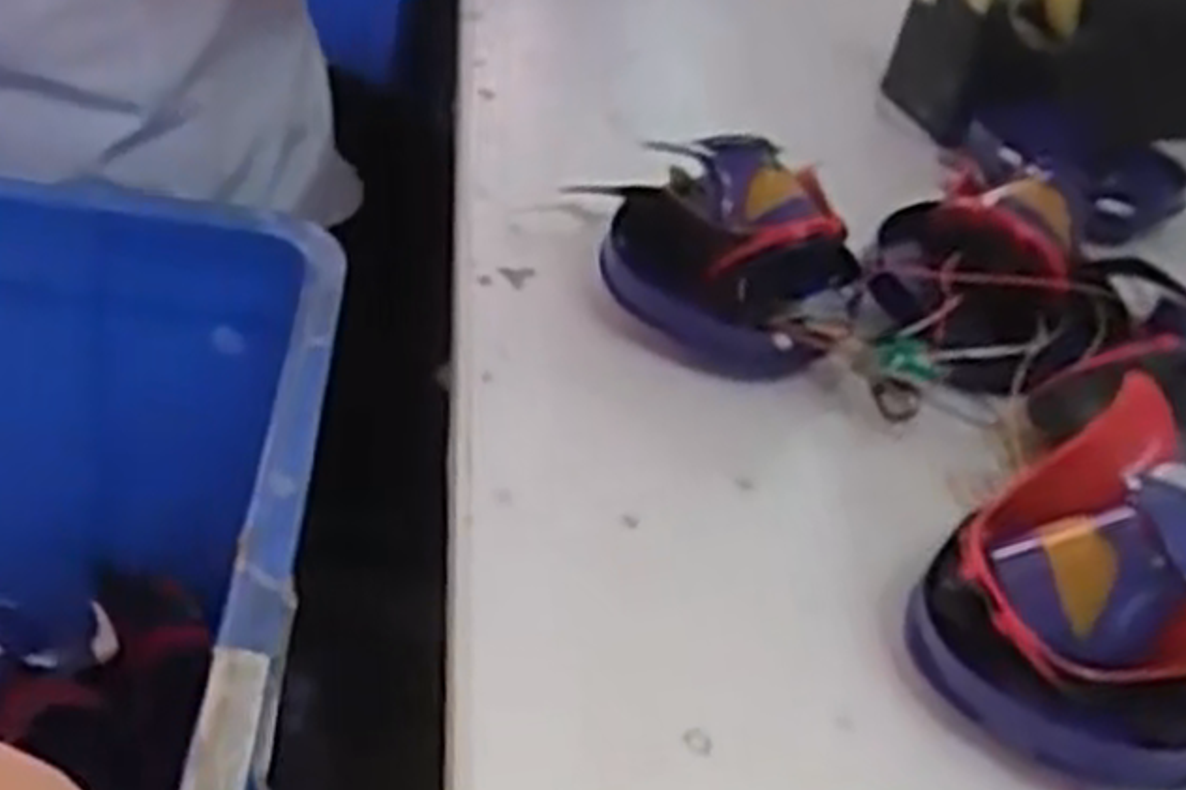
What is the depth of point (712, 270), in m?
0.580
